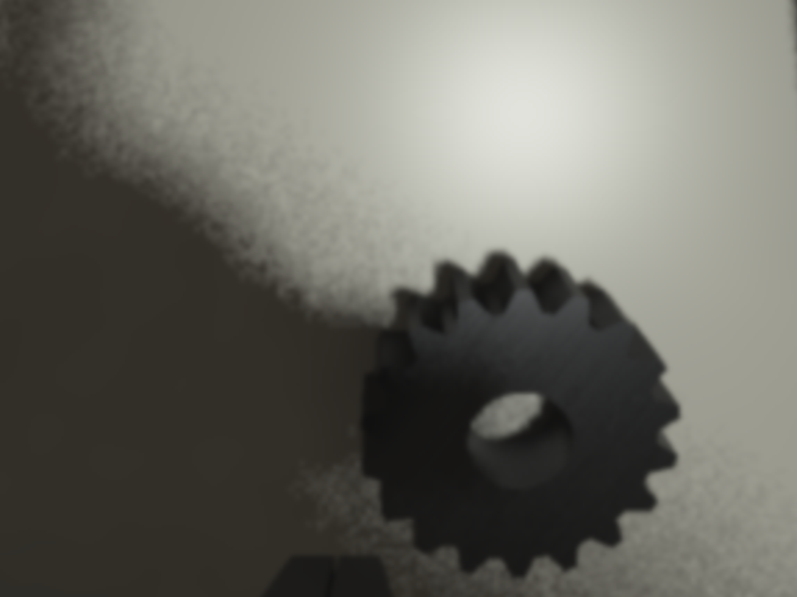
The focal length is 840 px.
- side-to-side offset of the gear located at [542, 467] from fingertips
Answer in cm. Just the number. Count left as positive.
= -3.0
